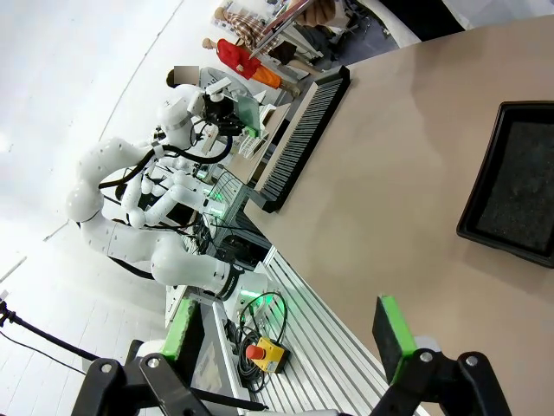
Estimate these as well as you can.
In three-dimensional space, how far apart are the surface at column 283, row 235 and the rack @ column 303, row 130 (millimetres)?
348 mm
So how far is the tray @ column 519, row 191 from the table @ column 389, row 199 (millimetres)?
235 mm
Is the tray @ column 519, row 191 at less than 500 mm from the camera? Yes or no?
yes
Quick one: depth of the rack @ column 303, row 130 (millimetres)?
929 mm
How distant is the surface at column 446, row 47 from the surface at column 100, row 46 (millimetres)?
5635 mm
